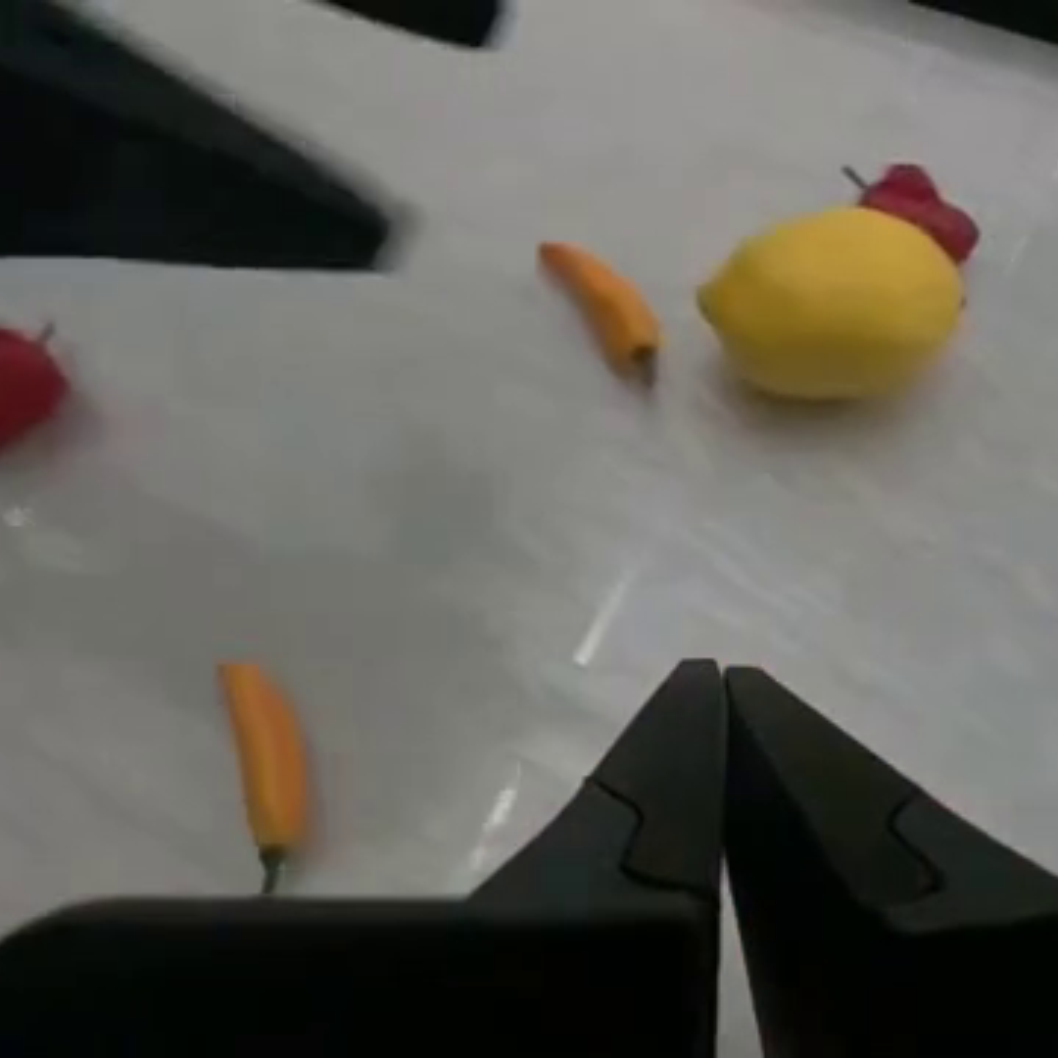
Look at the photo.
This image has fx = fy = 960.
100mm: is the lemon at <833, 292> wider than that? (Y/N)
N.
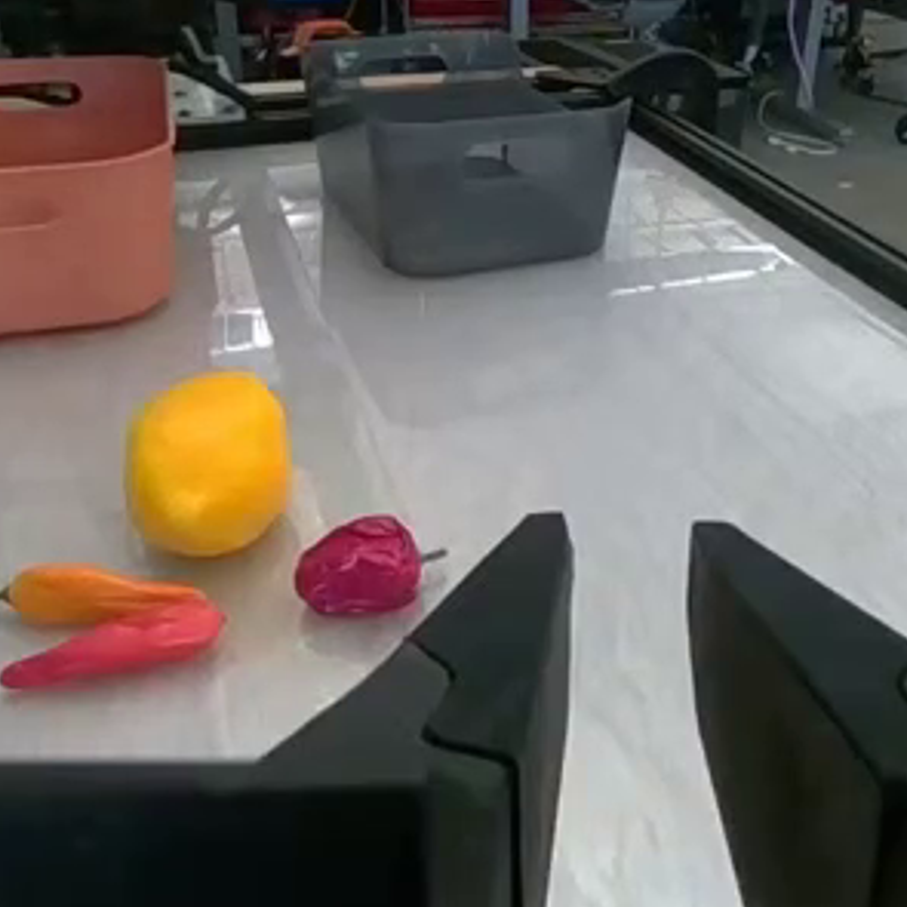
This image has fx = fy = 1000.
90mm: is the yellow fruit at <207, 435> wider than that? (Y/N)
N.
